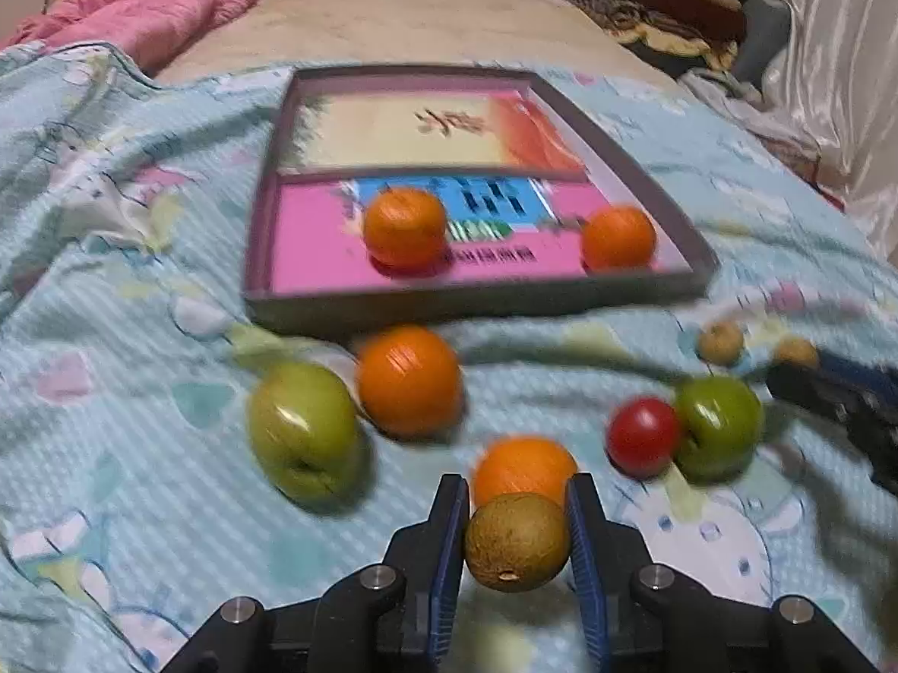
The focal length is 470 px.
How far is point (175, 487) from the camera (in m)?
0.12
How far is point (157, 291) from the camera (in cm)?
14.8
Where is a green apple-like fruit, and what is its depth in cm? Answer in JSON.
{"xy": [720, 413], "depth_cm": 17.5}
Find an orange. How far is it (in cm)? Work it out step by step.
Position in the image: (408, 379)
Endpoints: (403, 326), (414, 436)
Apparent size = √((414 − 403)² + (436 − 326)²) = 111 px
True size ≈ 4.0 cm
Depth = focal length × true size / apparent size = 470 × 4.0 / 111 = 16.9 cm
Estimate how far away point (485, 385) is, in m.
0.18
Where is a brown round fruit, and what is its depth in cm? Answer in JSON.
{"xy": [517, 540], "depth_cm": 10.3}
